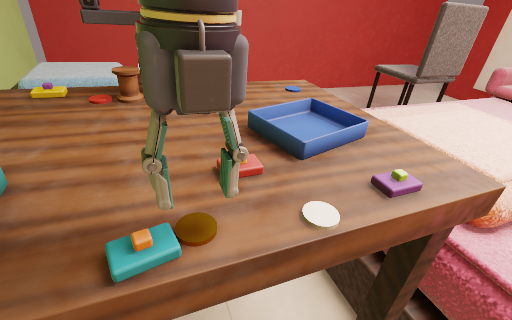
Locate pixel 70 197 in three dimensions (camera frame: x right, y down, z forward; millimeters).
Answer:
(-218, 44, 321)

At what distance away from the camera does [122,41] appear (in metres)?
2.62

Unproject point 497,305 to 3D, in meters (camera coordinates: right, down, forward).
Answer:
(0.577, 0.347, 0.651)

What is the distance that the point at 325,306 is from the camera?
42.08 inches

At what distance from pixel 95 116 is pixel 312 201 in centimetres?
43.8

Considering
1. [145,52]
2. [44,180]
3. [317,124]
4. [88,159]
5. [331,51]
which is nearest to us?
[145,52]

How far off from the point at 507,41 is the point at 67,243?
4.54 metres

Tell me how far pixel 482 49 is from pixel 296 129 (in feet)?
14.00

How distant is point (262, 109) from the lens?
1.735 feet

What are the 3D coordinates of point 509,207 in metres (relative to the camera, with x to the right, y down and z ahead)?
(0.705, 0.132, 0.758)

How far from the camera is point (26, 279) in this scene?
0.755ft

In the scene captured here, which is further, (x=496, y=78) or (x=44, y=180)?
(x=496, y=78)

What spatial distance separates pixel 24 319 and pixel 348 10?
3906mm

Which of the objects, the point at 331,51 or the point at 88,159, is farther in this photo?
the point at 331,51

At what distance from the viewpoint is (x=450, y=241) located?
0.76 metres

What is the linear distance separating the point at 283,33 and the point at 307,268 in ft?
10.76

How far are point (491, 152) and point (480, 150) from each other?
0.03 metres

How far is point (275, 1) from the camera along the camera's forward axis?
295.8 cm

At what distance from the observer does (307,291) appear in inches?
44.02

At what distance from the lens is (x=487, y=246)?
741 mm

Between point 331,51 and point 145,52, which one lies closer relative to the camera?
point 145,52

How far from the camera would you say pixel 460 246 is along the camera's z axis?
0.74 m

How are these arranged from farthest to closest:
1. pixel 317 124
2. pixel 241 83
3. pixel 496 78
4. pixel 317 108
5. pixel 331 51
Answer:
1. pixel 331 51
2. pixel 496 78
3. pixel 317 108
4. pixel 317 124
5. pixel 241 83
